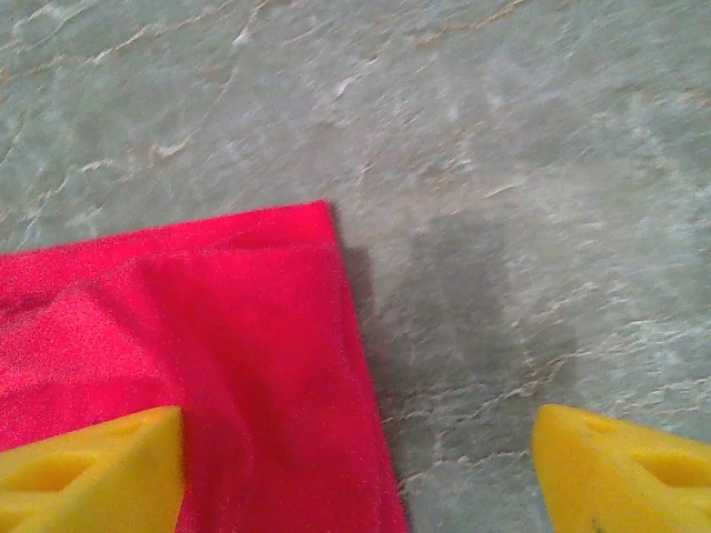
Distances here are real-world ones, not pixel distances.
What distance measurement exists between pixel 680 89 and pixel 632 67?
13 millimetres

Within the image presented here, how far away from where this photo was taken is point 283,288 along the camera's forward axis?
0.363 feet

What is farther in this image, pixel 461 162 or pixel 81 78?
pixel 81 78

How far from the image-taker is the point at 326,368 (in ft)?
0.362

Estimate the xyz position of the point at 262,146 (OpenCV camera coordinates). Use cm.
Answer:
(-3.1, -3.7, 13.8)

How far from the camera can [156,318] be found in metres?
0.101

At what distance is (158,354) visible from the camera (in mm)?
98

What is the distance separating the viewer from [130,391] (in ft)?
0.333

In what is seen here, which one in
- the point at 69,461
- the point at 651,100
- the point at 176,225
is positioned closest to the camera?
the point at 69,461

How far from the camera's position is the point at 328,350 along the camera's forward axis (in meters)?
0.111

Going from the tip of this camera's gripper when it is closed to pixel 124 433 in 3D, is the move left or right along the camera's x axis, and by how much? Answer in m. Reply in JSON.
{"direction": "left", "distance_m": 0.043}

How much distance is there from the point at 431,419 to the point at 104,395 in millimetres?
87

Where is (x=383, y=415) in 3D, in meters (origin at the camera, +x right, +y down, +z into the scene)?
(0.007, 0.046, 0.131)

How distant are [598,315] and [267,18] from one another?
13.4cm

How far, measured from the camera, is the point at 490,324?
0.409 feet

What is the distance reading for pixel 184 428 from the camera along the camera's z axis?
9.2 centimetres

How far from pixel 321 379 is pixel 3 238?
0.137m

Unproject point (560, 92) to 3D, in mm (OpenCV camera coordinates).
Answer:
(56, -47, 120)

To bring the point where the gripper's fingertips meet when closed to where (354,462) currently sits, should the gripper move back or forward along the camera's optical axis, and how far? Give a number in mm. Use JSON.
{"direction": "forward", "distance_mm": 18}

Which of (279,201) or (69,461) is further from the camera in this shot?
(279,201)

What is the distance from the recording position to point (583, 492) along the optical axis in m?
0.074

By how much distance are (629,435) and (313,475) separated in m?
0.070

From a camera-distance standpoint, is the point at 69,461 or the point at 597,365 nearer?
the point at 69,461

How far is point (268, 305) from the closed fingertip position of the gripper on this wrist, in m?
0.037

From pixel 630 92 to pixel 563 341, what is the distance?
0.070 metres

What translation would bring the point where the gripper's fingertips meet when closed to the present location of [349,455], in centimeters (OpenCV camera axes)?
(-0.3, 1.4, 1.7)

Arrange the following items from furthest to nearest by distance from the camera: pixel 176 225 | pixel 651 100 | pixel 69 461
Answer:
1. pixel 176 225
2. pixel 651 100
3. pixel 69 461
